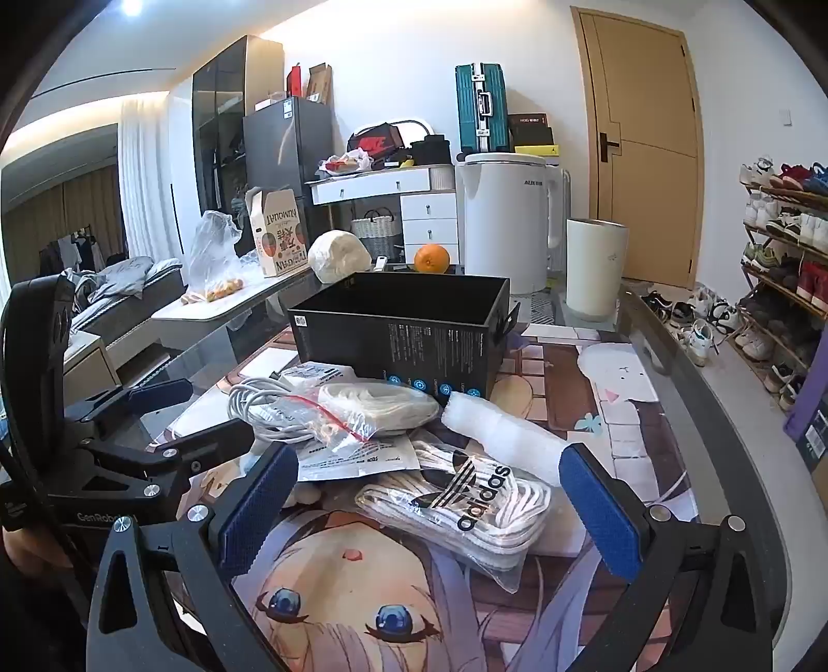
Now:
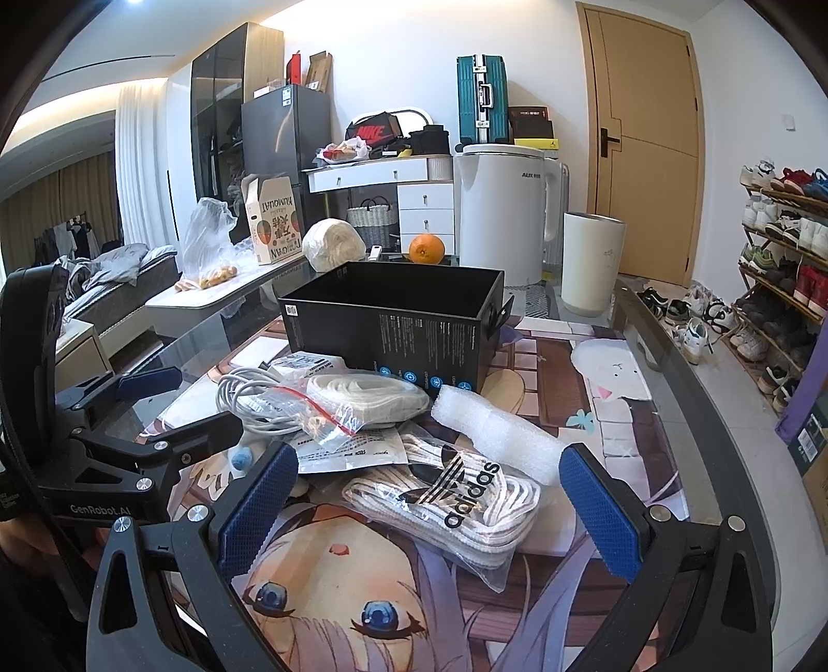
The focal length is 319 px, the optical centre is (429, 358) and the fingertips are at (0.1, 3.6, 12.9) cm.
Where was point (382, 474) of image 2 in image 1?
[394, 480]
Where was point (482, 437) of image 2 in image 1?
[492, 441]
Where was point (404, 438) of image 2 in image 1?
[415, 444]
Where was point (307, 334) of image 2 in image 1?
[316, 344]
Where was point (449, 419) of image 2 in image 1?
[459, 425]
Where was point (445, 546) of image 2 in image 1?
[459, 549]
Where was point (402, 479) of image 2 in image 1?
[415, 485]
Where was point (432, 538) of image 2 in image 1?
[445, 542]
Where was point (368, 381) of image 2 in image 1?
[379, 389]
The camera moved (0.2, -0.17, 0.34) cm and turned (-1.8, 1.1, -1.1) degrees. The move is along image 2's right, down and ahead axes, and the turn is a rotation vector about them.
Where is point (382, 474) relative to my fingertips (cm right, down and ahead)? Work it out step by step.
In image 1: (394, 480)
Lens distortion: small
Without the rotation = (394, 480) rotated by (1.8, -1.1, 1.1) degrees = (386, 468)
Shift in y = 468 − 474 = -6 px, too small to triangulate
Depth ≈ 16.3 cm
Right of the camera ≈ -2.6 cm
Down from the camera ≈ 6.3 cm
From the fingertips = (right, down, depth) − fingertips = (-2.6, 6.3, 16.3) − (0.1, 3.6, 12.9) = (-2.7, 2.7, 3.4) cm
If I closed now, would that point be between the fingertips? no
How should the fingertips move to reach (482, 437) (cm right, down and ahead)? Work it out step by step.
In image 1: (492, 441)
Lens distortion: small
Without the rotation = (492, 441) rotated by (1.8, -1.1, 1.1) degrees = (484, 431)
Shift in y = 431 − 437 = -6 px, too small to triangulate
Depth ≈ 17.2 cm
Right of the camera = (x − centre x) × depth / focal length = (482 − 429) × 17.2 / 319 = 2.9 cm
Down from the camera = (y − centre y) × depth / focal length = (437 − 358) × 17.2 / 319 = 4.3 cm
From the fingertips = (right, down, depth) − fingertips = (2.9, 4.3, 17.2) − (0.1, 3.6, 12.9) = (2.8, 0.7, 4.3) cm
If I closed now, would that point be between the fingertips? no
